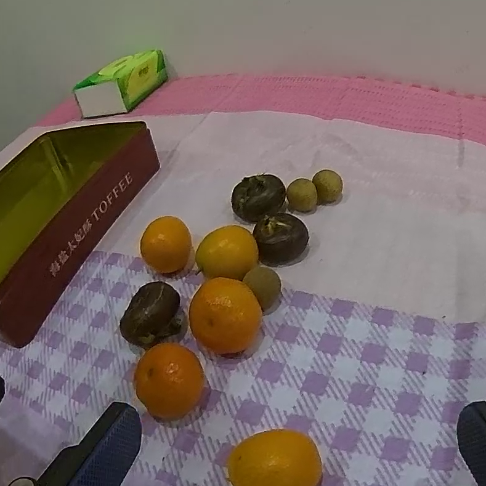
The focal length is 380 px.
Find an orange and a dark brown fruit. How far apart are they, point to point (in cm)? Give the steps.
Orange: at (225, 312), depth: about 19.4 cm
Dark brown fruit: at (279, 234), depth: about 24.6 cm
Difference in the image plane: about 5.5 cm
Depth difference = 24.6 - 19.4 = 5.2 cm
Straight-line distance = sqrt(difference in the image plane^2 + depth difference^2) = sqrt(5.5^2 + 5.2^2) = 7.6 cm
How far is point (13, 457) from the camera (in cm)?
16.9
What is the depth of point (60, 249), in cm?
24.4
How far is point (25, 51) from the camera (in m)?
0.518
